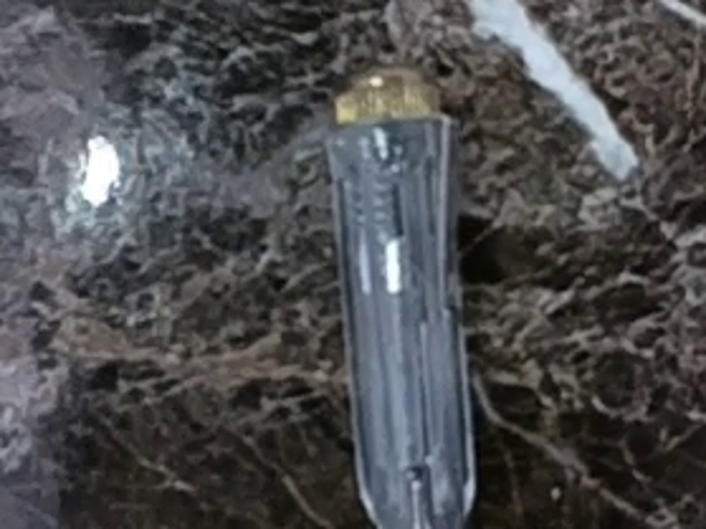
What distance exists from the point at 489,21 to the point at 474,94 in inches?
0.40

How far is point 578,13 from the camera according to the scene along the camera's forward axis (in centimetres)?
11.0

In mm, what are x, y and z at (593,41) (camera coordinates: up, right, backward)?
(30, 32, -110)

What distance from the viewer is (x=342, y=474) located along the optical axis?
0.112 m

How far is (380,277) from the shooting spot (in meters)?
0.102

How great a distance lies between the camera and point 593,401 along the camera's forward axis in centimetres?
11.0

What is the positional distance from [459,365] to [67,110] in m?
0.063

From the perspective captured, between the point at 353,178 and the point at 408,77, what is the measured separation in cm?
1.4

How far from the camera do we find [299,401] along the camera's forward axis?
0.369 ft

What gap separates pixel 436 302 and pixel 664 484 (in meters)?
0.042

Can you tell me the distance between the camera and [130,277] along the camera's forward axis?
113mm

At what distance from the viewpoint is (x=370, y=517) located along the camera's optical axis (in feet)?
0.367

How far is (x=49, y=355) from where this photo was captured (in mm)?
114

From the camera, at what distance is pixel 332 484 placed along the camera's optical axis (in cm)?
11.2

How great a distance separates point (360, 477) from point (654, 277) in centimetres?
4.6

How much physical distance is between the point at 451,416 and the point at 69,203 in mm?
58

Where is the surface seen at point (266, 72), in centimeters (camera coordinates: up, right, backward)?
(2.5, -1.2, -11.2)

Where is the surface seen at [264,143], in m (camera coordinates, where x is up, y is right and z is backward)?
(0.016, -0.012, -0.112)
